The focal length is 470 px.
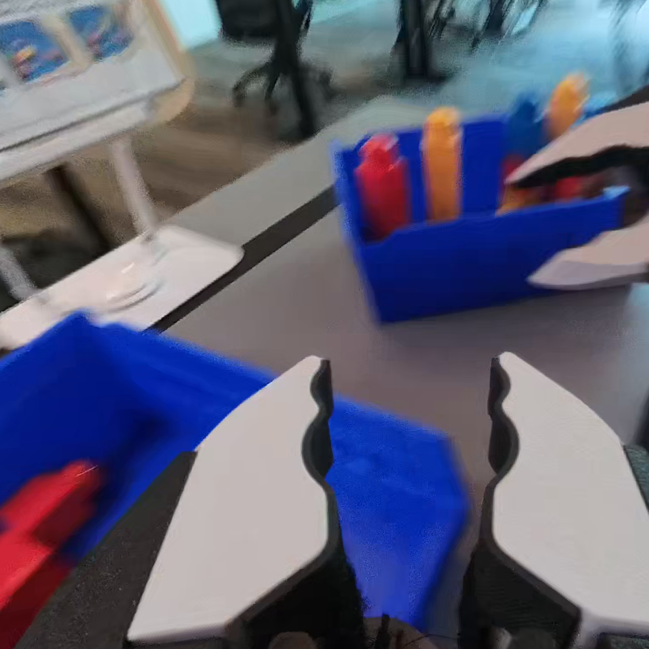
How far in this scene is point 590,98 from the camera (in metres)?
2.628

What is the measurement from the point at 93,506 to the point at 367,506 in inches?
7.93

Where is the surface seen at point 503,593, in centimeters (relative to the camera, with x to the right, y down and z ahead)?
(2.7, 4.1, 6.3)

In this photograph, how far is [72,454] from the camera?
372 mm

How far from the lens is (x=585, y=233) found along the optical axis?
0.378 meters

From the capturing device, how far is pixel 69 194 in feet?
6.731

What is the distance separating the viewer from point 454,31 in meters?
4.038

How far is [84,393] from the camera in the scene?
37.4 centimetres

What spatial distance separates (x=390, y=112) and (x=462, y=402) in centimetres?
69.0

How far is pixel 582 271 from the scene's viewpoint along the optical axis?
0.727 ft

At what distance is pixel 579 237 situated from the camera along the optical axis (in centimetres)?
38.1

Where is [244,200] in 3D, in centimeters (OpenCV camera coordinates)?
(-9.8, -16.2, 70.8)

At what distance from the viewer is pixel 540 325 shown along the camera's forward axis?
0.402 meters

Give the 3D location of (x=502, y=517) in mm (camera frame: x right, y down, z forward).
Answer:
(29, 32, 69)
